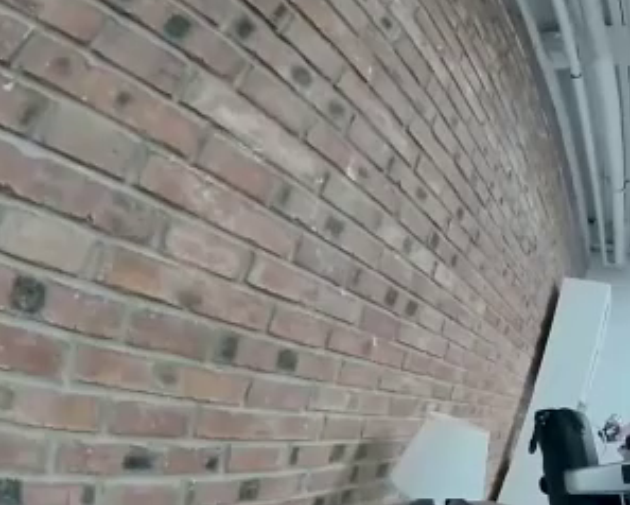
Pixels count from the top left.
Of point (495, 395) and point (423, 192), nearest the camera position is point (423, 192).
The Euclidean distance from point (495, 395) to point (601, 228) measures 168 cm.
The real-world distance between point (338, 357) and point (575, 247) is approximately 218 cm.
A straight line from point (423, 192) to point (240, 132) would be 43 cm long.
